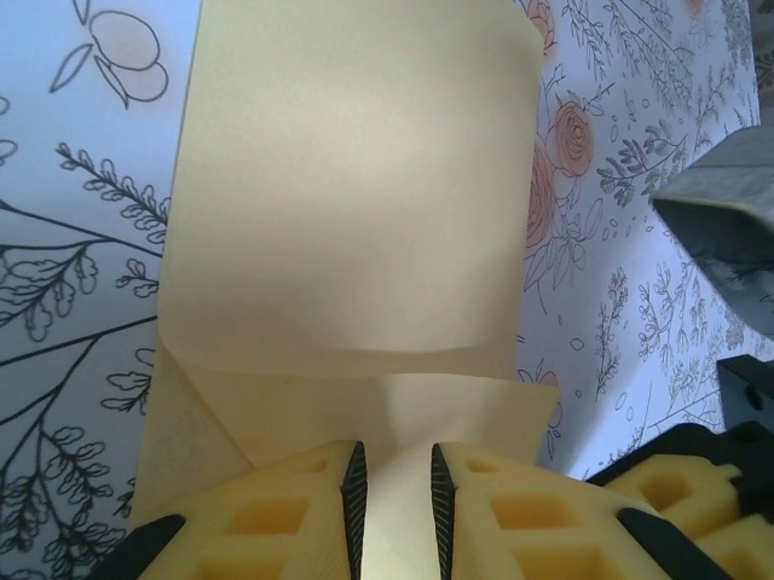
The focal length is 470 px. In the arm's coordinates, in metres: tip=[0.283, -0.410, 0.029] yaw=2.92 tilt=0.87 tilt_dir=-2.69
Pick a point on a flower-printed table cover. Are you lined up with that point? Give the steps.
Flower-printed table cover: at (648, 79)
Where the gripper would land if lowered straight down: (365, 451)
Offset right in the image ≈ 0.164 m
Offset up in the image ≈ 0.135 m
Image right, in the arm's axes = (cos(yaw), sin(yaw)) = (cos(2.92), sin(2.92)) = (-0.976, 0.220)
Image up, in the arm's axes = (-sin(yaw), cos(yaw)) = (-0.220, -0.976)
Move = offset right × image right + offset up × image up = 0.164 × (-0.976, 0.220) + 0.135 × (-0.220, -0.976) = (-0.190, -0.096) m
Target = tip + move = (0.283, -0.410) + (-0.190, -0.096) = (0.093, -0.506) m
Distance to move = √((-0.190)² + (-0.096)²) = 0.213 m
Lined up (within 0.02 m)? 0.213 ≥ 0.02, so no
